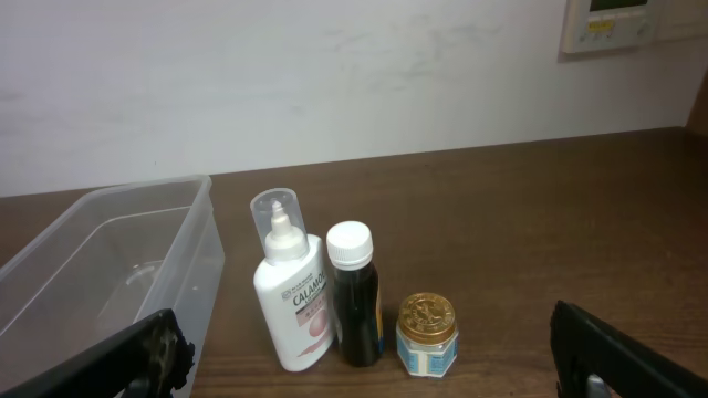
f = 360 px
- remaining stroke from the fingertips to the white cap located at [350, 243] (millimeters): 123
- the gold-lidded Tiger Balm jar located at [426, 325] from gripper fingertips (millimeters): 161
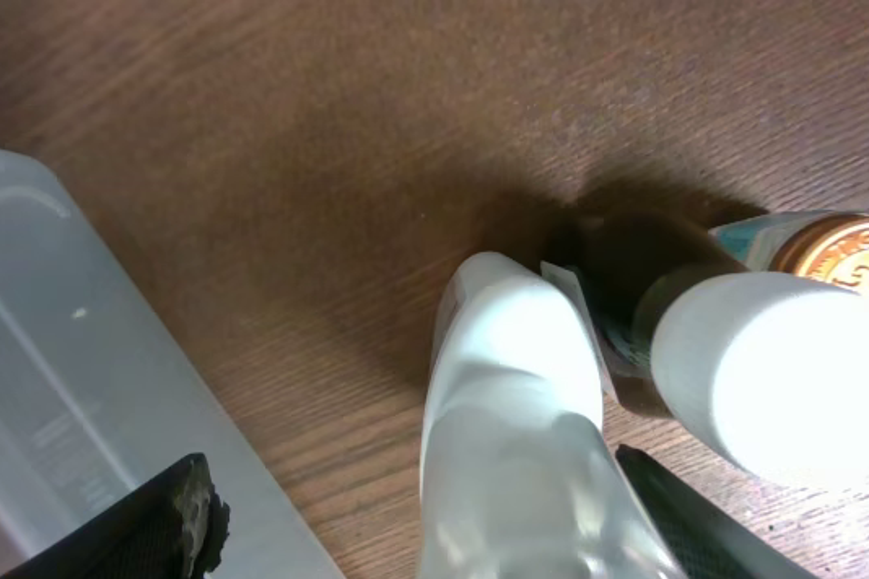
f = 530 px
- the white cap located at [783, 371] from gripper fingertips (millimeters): 64
